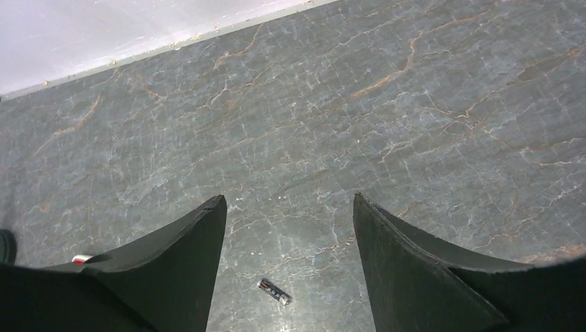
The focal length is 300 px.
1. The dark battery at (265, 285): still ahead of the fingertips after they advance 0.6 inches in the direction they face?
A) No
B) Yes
B
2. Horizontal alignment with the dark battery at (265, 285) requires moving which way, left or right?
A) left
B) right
A
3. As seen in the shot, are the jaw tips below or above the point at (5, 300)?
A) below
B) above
B
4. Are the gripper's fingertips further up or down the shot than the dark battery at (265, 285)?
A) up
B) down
A
